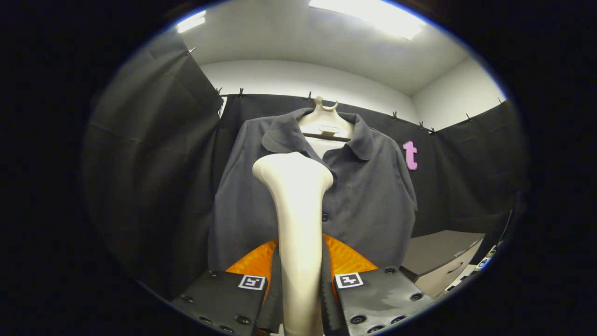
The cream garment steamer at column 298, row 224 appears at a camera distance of 11.4cm.
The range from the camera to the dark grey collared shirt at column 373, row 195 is 30.1cm.
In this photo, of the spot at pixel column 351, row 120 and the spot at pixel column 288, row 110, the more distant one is the spot at pixel column 288, row 110.
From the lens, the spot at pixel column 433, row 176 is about 107.6cm away.
